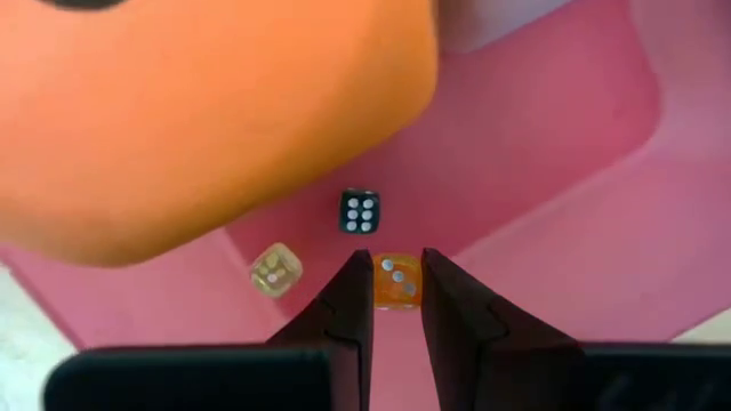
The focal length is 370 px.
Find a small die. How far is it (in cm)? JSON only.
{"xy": [359, 201], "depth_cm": 11.9}
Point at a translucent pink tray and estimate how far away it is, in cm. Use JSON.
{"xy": [554, 176], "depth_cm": 14.1}
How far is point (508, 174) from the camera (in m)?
0.14
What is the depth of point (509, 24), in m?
0.12
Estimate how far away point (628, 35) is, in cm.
13.1
